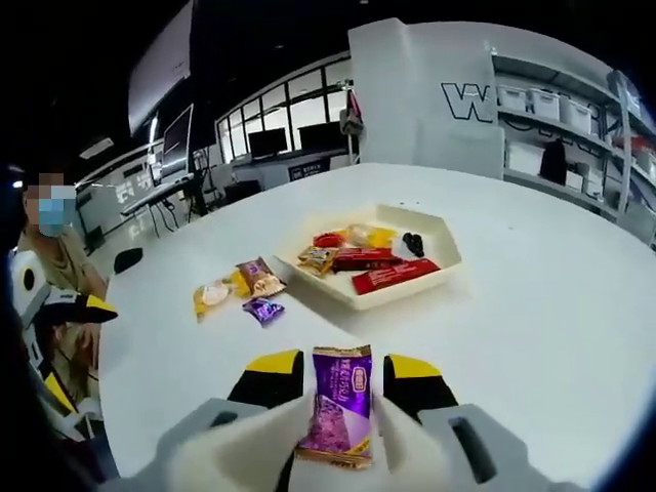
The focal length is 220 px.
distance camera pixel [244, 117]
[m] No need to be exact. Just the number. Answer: 3.92
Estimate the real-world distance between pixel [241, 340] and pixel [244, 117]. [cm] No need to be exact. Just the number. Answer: 543
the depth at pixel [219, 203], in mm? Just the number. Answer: 3641
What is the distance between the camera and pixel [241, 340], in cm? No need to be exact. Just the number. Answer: 17
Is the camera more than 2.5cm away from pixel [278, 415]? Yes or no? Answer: yes
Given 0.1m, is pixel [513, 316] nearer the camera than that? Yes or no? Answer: no
